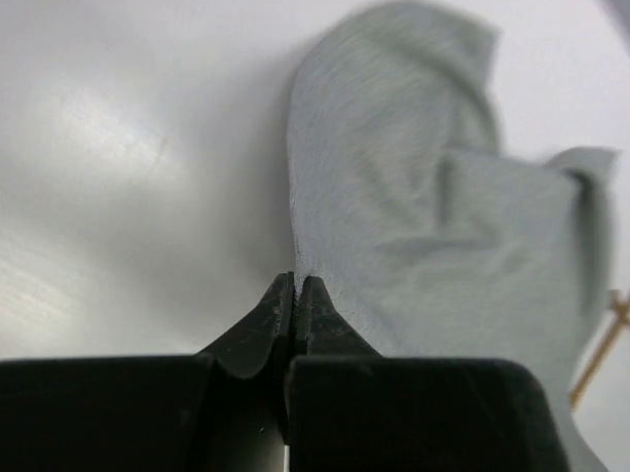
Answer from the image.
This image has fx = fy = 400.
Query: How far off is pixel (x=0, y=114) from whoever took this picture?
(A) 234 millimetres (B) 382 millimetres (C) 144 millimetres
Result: (A) 234 millimetres
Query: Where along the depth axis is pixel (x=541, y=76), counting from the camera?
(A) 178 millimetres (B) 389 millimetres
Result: (B) 389 millimetres
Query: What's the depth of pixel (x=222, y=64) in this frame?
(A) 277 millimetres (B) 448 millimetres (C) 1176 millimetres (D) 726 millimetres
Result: (A) 277 millimetres
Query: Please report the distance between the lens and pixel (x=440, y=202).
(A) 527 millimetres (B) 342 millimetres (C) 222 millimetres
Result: (B) 342 millimetres
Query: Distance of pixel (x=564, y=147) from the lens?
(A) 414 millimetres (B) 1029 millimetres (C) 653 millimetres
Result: (A) 414 millimetres
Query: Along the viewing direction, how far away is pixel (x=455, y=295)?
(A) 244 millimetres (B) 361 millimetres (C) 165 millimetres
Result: (B) 361 millimetres
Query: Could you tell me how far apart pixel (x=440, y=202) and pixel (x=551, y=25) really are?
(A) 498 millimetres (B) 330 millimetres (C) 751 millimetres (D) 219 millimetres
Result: (D) 219 millimetres
